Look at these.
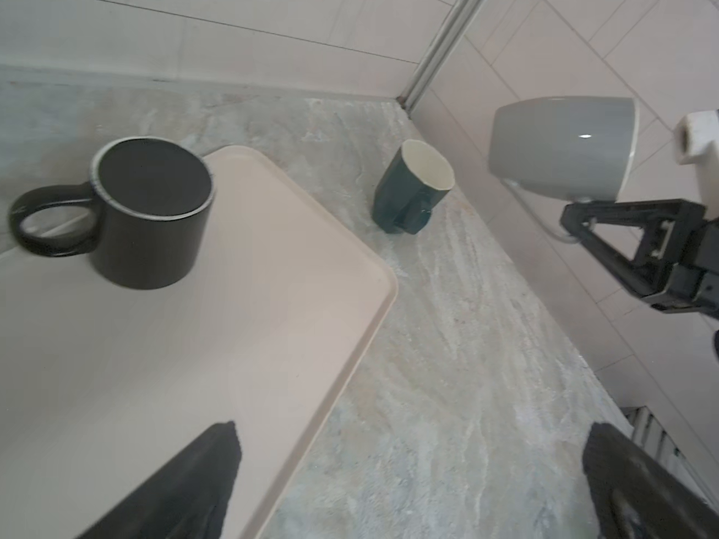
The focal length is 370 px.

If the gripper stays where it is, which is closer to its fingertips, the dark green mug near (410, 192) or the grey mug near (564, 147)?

The grey mug

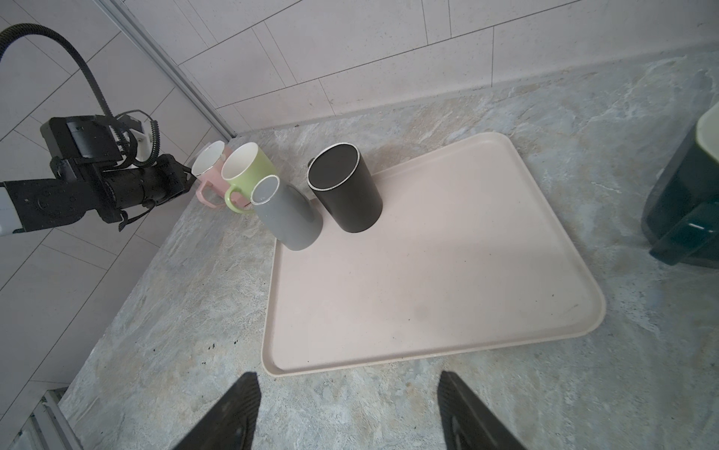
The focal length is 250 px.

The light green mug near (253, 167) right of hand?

No

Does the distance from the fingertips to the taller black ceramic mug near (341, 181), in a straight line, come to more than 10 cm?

Yes

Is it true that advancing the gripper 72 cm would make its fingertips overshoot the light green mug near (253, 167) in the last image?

Yes

